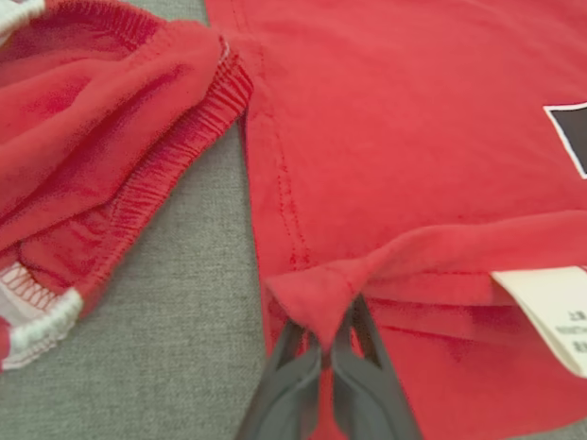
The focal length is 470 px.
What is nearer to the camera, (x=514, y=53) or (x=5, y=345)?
(x=5, y=345)

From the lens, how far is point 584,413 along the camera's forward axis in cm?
13.9

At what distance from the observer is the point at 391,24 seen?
8.60 inches

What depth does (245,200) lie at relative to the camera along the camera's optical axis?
15.8 cm

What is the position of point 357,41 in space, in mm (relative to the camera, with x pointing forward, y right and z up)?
(207, 28, 79)

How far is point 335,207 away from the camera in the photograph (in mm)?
159

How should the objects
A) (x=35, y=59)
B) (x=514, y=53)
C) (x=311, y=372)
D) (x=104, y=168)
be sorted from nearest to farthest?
1. (x=311, y=372)
2. (x=104, y=168)
3. (x=35, y=59)
4. (x=514, y=53)

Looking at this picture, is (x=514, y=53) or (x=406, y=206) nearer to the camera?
(x=406, y=206)

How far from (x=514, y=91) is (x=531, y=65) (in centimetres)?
2.4

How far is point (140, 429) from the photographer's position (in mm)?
122

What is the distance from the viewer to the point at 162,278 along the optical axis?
0.465 ft

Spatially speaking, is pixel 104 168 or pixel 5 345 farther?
pixel 104 168

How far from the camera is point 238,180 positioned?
0.533ft

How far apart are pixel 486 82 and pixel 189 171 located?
0.14m

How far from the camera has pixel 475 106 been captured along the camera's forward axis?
7.72 inches

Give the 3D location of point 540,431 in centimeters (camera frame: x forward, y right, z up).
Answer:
(13.5, 7.6, -6.6)

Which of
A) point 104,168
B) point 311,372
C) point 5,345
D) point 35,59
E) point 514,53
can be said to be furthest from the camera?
point 514,53

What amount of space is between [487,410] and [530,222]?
0.196 ft

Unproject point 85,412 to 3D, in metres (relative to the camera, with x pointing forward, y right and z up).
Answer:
(0.122, -0.056, -0.051)

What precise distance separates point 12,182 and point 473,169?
151 millimetres

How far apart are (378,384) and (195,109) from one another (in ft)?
0.34

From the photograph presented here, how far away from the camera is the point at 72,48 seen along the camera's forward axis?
0.549 ft

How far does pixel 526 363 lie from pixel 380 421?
3.93 inches
